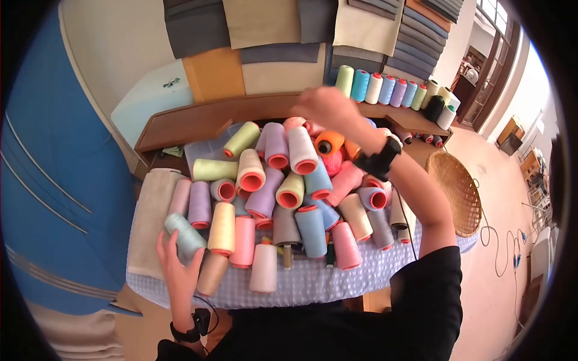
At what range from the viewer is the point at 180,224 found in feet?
1.098

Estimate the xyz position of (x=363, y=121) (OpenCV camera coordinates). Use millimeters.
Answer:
(120, -85, 240)

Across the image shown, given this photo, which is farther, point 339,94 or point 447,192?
point 447,192

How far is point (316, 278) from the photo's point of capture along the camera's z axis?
36.6 cm

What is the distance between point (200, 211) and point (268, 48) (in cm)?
47.3

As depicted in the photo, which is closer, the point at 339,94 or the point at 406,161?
the point at 406,161

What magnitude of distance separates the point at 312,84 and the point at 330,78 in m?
0.065

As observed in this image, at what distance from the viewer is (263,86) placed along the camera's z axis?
0.574 m

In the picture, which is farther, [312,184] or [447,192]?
[447,192]

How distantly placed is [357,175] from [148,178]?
1.773ft

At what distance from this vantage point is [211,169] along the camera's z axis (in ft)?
1.329

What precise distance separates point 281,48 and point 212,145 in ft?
1.163

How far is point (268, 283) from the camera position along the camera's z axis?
333 millimetres

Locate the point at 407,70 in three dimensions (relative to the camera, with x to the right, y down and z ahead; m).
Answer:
(0.443, -0.388, 0.451)

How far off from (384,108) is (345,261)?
51.9 cm

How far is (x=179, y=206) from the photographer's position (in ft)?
1.264

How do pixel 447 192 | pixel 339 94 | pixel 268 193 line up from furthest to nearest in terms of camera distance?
pixel 447 192
pixel 268 193
pixel 339 94

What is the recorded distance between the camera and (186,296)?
0.789ft

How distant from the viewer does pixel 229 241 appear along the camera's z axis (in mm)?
342

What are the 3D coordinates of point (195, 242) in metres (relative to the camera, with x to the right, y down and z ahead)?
(-0.168, 0.123, 0.320)

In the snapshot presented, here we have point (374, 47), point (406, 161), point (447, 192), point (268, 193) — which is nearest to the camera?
point (406, 161)

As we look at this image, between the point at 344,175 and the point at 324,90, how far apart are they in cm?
19.2

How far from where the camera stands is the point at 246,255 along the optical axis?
0.360m
